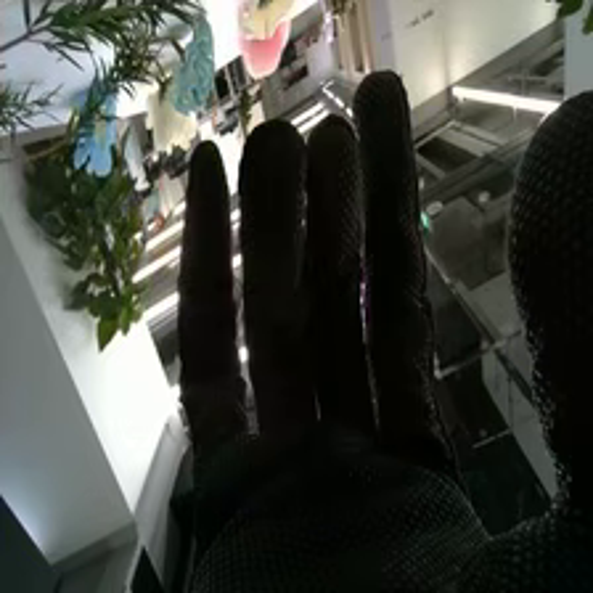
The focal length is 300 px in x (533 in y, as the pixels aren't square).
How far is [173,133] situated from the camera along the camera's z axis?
297mm

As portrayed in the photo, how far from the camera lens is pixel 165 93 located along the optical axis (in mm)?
295

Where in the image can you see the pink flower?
(268, 46)
